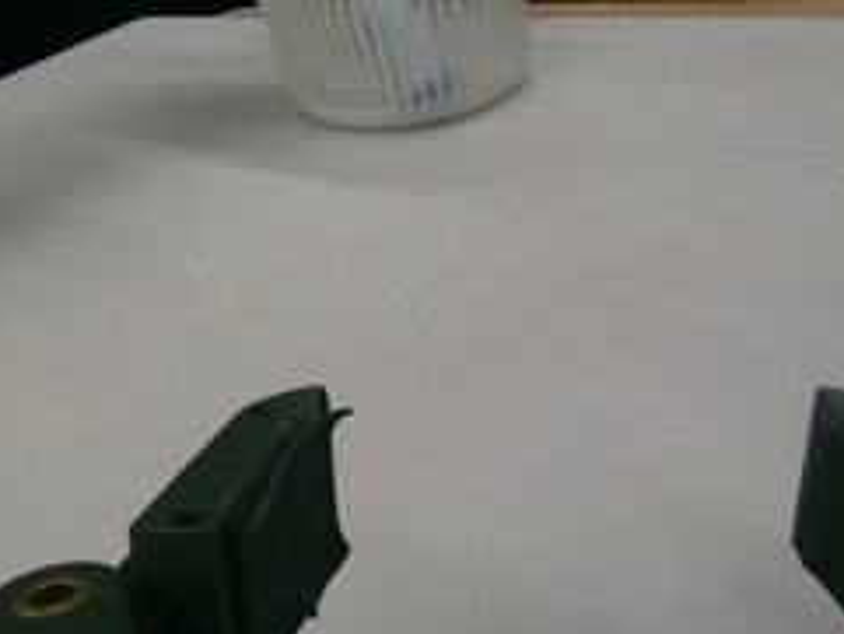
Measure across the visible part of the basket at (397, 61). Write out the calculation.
True size ~ 11.8 cm
Edges: (278, 64), (527, 64)
Apparent size = 527 - 278 = 249 px
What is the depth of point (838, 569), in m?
0.096
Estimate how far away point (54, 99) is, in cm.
47.7
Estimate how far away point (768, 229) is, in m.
0.244
